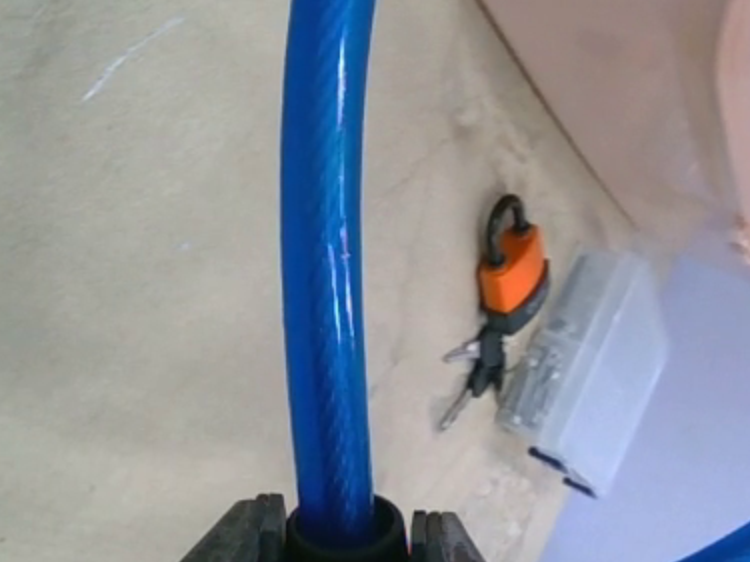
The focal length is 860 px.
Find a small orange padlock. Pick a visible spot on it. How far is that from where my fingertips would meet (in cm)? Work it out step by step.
Where the fingertips would meet: at (351, 524), depth ≈ 14.8 cm
Small orange padlock: at (517, 265), depth ≈ 43.2 cm
Ahead = object depth - fingertip depth = 43.2 - 14.8 = 28.4 cm
Right of the fingertips ≈ 6.8 cm
Down from the fingertips ≈ -8.4 cm
Distance = √(ahead² + right² + down²) = √(28.4² + 6.8² + (-8.4)²) = 30.4 cm
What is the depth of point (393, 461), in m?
0.433
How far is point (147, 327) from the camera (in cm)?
25.4
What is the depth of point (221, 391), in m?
0.296
